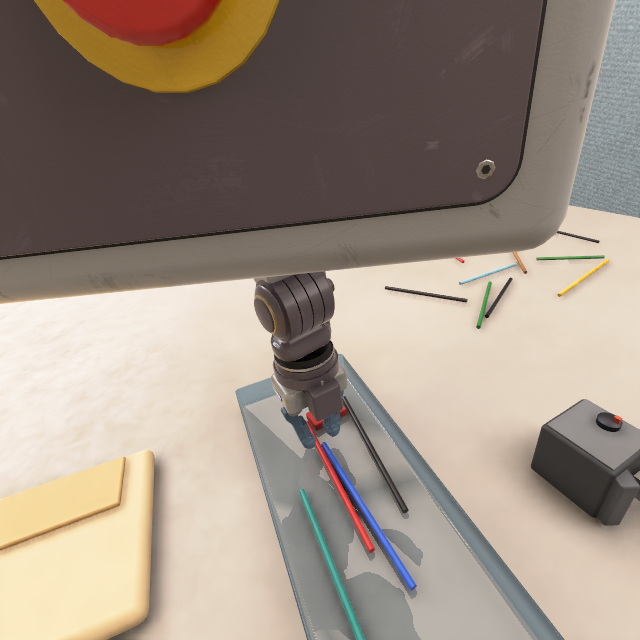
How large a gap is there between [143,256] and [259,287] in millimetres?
237

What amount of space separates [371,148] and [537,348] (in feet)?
1.985

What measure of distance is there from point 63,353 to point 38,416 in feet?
0.622

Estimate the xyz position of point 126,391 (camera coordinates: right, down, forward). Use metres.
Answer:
(-0.324, 0.120, 0.616)

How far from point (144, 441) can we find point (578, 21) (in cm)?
58.3

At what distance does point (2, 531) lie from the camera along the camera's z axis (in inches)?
15.60

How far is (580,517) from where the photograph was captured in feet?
1.184

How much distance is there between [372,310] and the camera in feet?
2.410

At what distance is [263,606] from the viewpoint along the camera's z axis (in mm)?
332

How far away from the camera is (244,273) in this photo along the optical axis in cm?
9.7

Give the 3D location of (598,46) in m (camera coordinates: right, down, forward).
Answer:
(0.052, -0.051, 0.069)

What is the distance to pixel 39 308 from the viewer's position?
0.948 meters

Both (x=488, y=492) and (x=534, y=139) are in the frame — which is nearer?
(x=534, y=139)

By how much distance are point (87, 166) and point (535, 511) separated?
1.495 feet

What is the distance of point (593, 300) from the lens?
0.667 meters

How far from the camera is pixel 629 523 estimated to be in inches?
13.82

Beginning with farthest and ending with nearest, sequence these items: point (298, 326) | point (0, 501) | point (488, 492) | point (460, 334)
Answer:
point (460, 334) > point (0, 501) > point (488, 492) > point (298, 326)

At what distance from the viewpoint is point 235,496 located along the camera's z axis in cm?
42.7

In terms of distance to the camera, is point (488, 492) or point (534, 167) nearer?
point (534, 167)

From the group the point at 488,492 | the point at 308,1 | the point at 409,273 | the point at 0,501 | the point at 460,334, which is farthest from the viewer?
the point at 409,273

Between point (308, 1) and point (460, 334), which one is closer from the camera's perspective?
point (308, 1)

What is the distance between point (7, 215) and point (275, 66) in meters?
0.072

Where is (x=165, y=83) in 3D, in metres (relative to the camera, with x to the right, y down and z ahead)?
(-0.030, -0.045, 0.070)
